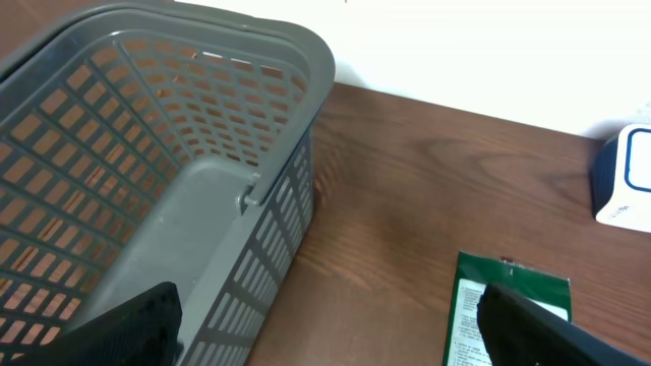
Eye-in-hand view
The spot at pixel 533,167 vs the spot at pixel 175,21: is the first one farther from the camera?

Yep

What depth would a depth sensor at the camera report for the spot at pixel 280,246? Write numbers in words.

Thirty-four centimetres

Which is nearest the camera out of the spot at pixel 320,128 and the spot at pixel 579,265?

The spot at pixel 579,265

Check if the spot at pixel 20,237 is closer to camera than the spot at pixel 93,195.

Yep

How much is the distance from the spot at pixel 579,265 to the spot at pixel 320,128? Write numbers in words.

Forty-four centimetres

